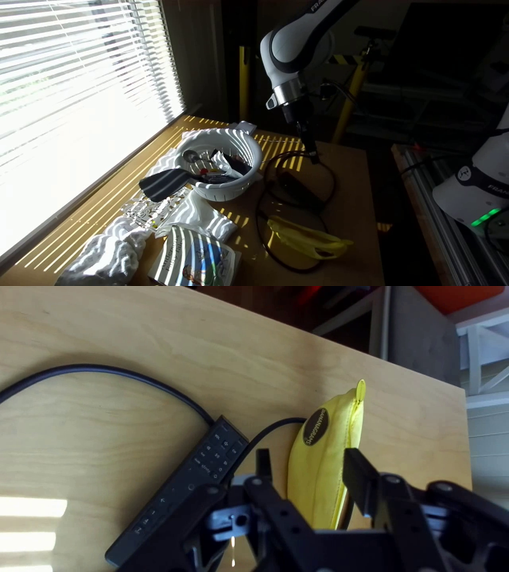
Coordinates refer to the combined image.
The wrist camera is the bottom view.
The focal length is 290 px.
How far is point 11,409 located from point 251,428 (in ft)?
0.764

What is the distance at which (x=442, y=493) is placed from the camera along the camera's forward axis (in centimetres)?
11.4

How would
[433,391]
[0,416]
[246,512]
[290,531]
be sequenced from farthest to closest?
[433,391] → [0,416] → [246,512] → [290,531]

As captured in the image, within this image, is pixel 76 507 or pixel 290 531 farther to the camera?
pixel 76 507

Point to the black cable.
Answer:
[95,368]

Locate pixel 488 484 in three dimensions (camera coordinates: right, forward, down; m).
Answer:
(0.875, 1.101, 0.203)

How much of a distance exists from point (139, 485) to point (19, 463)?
99mm

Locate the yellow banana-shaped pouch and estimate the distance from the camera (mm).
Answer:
(318, 464), 352 mm

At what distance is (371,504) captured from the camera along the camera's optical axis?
0.434 feet

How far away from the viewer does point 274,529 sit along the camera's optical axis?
0.089 meters

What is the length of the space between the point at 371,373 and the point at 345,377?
0.190 ft

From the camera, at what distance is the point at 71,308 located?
285 millimetres

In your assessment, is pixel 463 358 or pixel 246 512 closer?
pixel 246 512

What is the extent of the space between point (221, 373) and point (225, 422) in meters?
0.069

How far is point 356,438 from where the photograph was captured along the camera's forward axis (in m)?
0.360

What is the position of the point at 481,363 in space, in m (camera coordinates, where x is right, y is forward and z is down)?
(0.896, 1.162, -0.267)

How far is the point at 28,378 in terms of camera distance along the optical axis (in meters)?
0.252

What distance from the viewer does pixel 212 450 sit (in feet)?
1.011

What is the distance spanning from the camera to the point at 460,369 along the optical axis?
119.4 cm

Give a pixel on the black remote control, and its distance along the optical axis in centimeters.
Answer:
(190, 480), 29.2 centimeters
